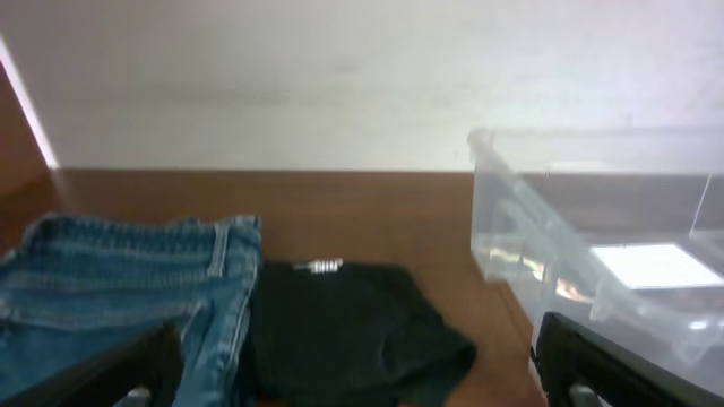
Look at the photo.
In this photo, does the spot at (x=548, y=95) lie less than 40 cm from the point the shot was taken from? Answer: No
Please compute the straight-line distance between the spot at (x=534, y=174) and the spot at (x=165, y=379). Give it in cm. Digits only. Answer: 41.3
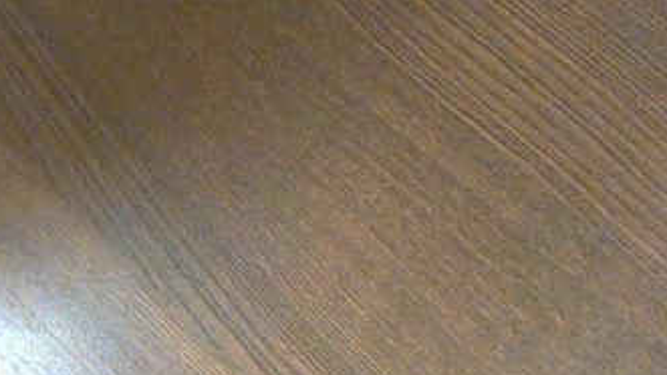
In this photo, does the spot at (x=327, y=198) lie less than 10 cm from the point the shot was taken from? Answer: No
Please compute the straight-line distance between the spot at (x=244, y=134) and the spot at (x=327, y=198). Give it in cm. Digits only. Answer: 5.5
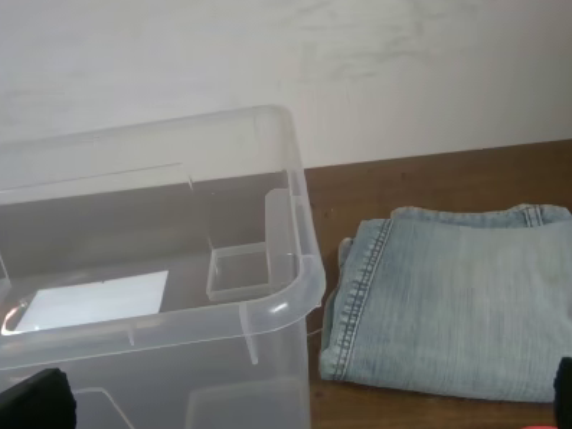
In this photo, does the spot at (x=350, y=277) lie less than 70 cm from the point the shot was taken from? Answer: Yes
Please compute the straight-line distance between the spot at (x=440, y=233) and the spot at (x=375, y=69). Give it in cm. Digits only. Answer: 29.8
